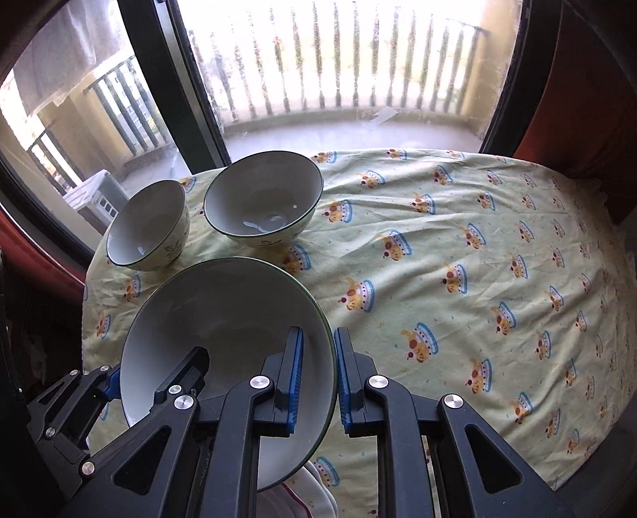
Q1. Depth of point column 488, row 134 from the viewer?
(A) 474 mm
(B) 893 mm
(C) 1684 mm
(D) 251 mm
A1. (A)

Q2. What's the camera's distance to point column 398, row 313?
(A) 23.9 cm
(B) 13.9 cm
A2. (A)

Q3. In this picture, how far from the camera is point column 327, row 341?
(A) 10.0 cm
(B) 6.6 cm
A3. (A)

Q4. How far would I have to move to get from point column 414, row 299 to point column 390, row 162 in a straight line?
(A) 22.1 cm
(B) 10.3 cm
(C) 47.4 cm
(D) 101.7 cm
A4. (A)

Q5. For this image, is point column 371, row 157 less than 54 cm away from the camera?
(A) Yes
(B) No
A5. (A)

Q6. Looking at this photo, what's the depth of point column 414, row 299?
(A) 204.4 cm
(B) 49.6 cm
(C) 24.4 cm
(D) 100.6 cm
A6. (C)

